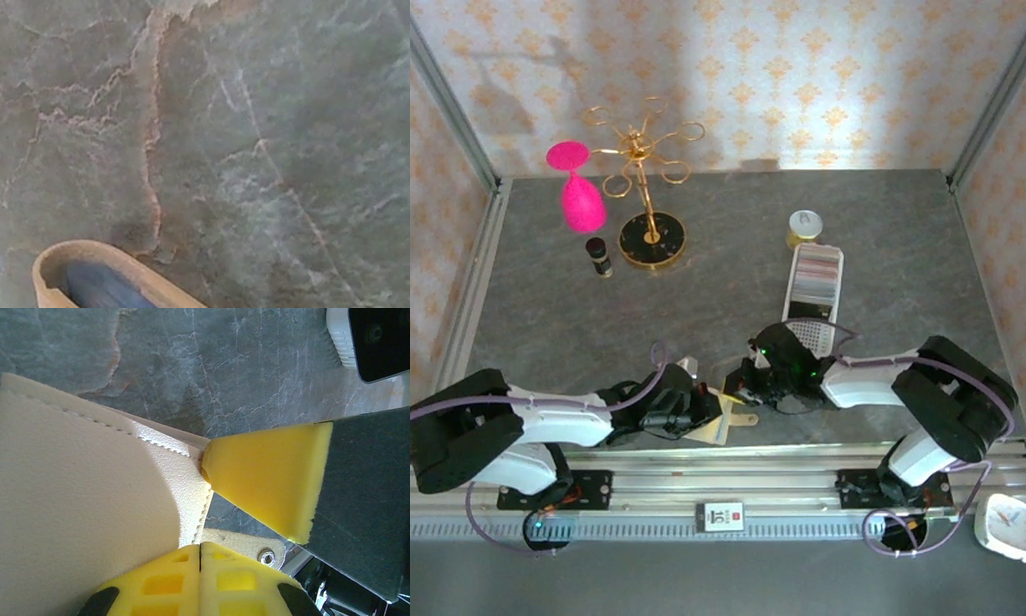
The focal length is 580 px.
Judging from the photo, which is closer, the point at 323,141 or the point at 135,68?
the point at 323,141

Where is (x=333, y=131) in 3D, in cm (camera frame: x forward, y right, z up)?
(7.5, 1.6, 0.3)

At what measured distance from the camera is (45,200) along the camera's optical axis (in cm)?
15.1

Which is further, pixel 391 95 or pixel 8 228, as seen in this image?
pixel 8 228

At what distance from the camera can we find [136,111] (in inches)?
4.23

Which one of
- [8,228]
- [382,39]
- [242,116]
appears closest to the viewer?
[382,39]

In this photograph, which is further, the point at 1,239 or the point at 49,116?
the point at 1,239

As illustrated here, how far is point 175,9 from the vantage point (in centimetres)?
9.2

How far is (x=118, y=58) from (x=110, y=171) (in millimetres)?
25

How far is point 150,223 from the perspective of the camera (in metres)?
0.114

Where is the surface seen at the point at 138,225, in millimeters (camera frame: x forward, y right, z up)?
(118, -14, -15)

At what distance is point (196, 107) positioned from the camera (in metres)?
0.094

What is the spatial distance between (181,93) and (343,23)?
0.110 feet

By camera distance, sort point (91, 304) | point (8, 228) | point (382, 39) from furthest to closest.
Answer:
1. point (8, 228)
2. point (91, 304)
3. point (382, 39)

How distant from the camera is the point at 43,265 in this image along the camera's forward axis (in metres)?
0.123

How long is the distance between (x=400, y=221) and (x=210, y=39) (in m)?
0.038

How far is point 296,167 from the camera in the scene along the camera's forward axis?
81mm

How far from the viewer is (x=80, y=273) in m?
0.126

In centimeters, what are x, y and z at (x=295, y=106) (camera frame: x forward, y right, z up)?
(7.8, 1.2, 0.6)

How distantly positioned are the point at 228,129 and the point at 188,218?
0.072ft

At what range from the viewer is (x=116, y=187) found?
0.396 feet

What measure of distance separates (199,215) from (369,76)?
0.142 feet
